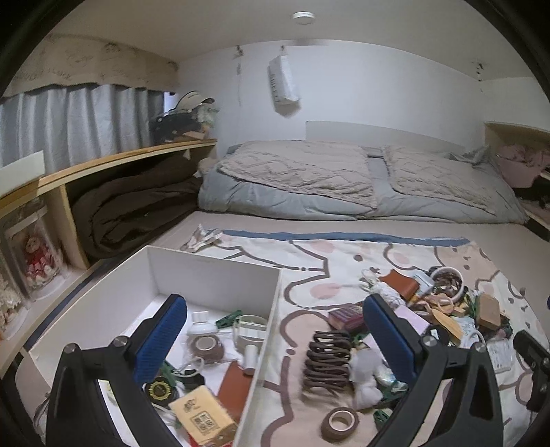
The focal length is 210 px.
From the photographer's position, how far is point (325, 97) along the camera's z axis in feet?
3.27

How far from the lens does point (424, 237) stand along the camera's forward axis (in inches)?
24.65

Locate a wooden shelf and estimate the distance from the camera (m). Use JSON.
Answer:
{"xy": [120, 161], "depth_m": 0.516}

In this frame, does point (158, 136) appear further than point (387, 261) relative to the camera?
Yes

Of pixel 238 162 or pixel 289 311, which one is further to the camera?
pixel 238 162

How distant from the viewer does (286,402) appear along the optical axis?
0.689 ft

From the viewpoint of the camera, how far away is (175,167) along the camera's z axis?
2.382 feet

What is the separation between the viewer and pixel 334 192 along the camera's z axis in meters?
0.82

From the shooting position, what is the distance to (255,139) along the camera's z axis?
1178 mm

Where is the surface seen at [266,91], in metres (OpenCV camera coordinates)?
(-0.039, -0.848, 1.032)

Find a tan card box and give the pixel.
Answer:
(203, 417)

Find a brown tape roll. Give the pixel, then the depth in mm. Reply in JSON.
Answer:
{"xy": [205, 346], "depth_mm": 266}

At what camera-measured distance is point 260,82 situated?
1009 mm

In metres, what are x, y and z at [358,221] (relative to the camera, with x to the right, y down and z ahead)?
(0.339, -0.060, 0.794)

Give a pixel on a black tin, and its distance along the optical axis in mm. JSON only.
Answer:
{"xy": [159, 390], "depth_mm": 190}

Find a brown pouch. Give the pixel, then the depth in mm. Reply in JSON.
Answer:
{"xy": [237, 382], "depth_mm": 234}

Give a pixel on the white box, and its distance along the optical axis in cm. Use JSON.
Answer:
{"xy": [213, 271], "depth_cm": 33.8}

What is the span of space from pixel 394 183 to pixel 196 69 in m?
1.37

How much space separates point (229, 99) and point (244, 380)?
1353mm

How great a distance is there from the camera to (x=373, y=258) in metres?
0.50

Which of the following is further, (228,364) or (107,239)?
(107,239)

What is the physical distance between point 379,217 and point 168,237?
821 millimetres

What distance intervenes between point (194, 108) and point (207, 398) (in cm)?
119.8
